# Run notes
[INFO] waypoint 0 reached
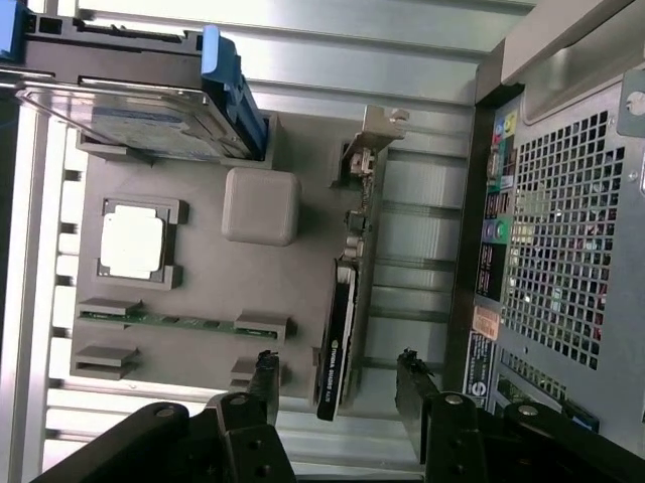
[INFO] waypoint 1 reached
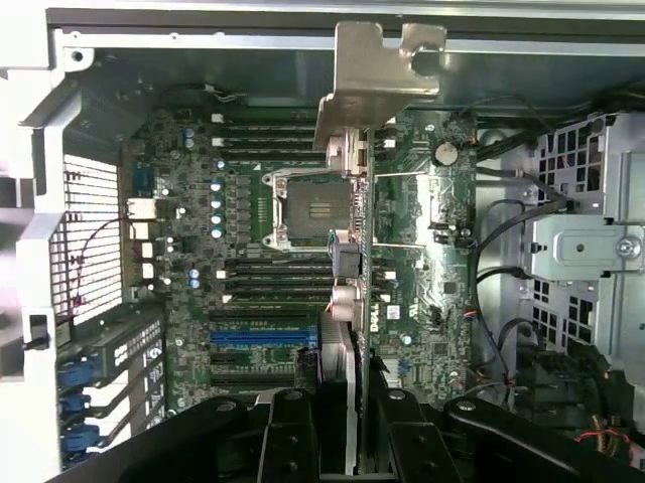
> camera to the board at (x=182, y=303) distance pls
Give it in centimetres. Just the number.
36.1
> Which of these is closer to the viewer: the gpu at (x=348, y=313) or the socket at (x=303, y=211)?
gpu
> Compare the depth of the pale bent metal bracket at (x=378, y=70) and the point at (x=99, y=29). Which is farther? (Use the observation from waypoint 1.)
point at (x=99, y=29)
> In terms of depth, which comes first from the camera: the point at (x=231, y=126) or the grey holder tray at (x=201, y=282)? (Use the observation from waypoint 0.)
point at (x=231, y=126)
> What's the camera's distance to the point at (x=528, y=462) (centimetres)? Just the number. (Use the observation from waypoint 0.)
8.8
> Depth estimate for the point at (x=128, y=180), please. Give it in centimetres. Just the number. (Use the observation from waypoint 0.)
28.8
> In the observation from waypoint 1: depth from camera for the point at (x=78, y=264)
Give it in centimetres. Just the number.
25.4
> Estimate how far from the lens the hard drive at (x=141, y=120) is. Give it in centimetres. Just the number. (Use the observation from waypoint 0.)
18.5
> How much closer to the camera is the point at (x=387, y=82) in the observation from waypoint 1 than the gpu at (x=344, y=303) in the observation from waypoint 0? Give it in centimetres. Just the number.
12.8
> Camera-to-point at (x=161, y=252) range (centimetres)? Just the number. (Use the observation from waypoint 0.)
27.7
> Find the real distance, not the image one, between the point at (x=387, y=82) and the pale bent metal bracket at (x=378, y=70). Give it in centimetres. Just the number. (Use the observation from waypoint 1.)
0.3
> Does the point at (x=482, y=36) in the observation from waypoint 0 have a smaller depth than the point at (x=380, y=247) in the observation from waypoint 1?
Yes
